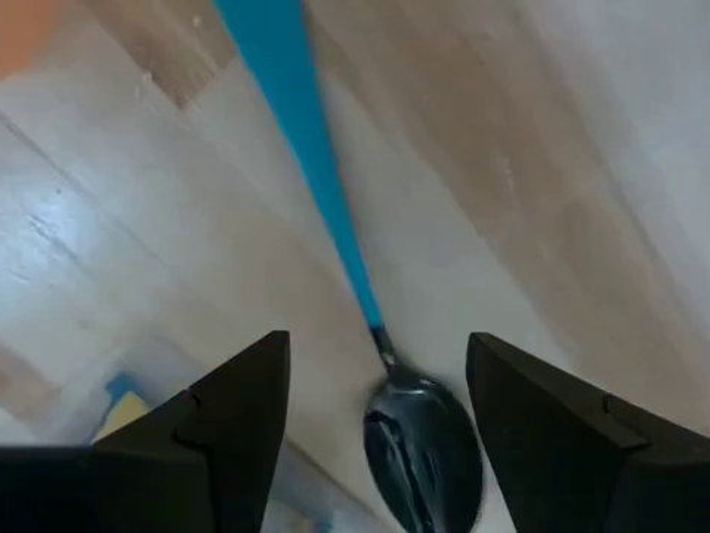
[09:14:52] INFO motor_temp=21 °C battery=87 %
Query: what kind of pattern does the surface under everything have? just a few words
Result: light and brown wood planks
Query: Please give distance of the blue-handled spoon at (306, 148) from the point at (147, 313). Measure in centimeters. No need to be exact. Tell me briefly.
Result: Looks like 9 centimeters.
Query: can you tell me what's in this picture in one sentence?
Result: a spoon with a blue handle and a dark, shiny head lies on a wooden surface, with two black gripper fingers around its head and part of a clear container at the lower left.
Query: is the point at (203, 264) closer than 20 centimeters to the camera
Answer yes or no.
Result: Yes
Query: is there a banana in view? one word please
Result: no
Query: What is the distance between the camera and the blue-handled spoon at (306, 148) (centimeters)? No need to be exact. Tell me briefly.
Result: 13 centimeters, roughly.
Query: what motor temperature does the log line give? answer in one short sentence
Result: the motor temperature is 21 °c.
